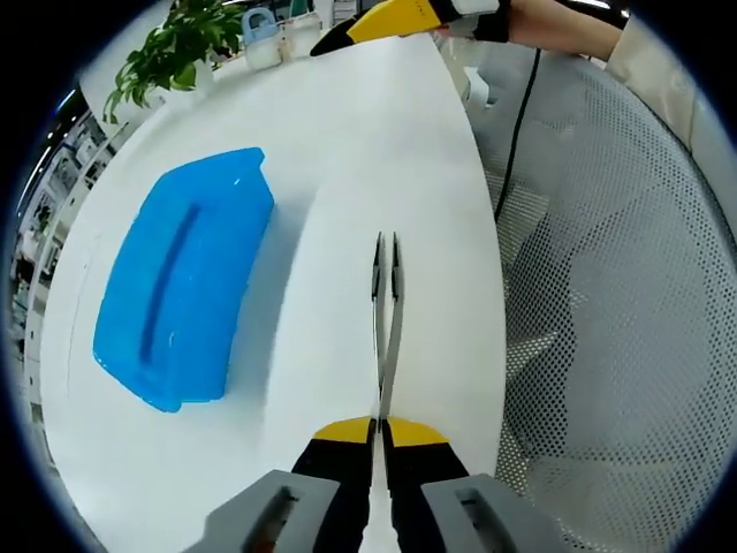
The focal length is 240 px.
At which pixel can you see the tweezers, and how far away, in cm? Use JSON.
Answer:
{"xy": [387, 381], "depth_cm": 12.8}

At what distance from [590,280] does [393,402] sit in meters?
0.172

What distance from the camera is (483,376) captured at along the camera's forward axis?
0.129 meters

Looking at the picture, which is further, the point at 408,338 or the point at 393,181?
the point at 393,181

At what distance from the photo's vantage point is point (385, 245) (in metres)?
0.156

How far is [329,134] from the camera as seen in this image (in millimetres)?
202

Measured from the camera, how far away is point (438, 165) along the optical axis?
0.184 meters

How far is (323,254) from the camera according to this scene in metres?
0.154

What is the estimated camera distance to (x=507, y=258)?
198mm

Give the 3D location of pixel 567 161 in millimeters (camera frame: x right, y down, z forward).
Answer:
(168, -124, 145)

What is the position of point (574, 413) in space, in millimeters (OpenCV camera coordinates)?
(138, 83, 119)

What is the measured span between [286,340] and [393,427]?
80 millimetres

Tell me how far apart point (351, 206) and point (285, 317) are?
0.298 ft

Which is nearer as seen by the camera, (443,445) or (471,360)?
(443,445)

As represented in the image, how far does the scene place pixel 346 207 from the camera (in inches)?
6.56

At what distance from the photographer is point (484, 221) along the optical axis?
16.5cm

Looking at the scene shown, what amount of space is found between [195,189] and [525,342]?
1.018 ft

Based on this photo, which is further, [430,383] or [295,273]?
[295,273]
